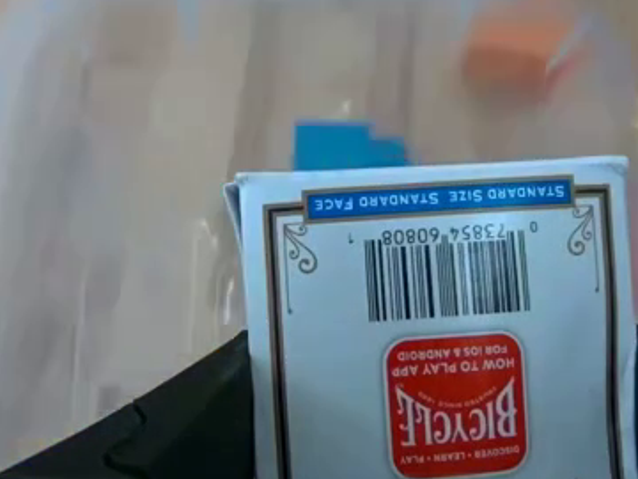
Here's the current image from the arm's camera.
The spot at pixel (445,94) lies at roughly 32.7 cm from the camera.
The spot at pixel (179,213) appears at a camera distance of 31.0 cm.
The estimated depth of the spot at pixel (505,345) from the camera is 8.5 cm.
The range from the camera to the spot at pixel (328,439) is 8.6 cm.
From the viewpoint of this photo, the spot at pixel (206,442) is 7.8 cm away.
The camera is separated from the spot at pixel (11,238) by 30.7 cm.
